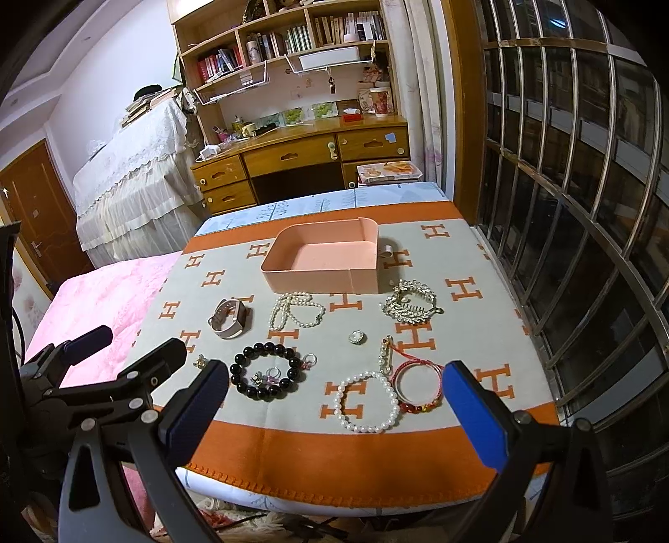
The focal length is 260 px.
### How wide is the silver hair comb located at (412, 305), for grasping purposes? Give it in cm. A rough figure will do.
6 cm

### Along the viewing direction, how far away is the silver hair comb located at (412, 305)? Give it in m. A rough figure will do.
0.34 m

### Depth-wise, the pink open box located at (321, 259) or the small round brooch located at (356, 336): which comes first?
The small round brooch

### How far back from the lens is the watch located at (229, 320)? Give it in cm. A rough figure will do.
38 cm

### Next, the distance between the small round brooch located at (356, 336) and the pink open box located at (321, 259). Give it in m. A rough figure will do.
0.17 m

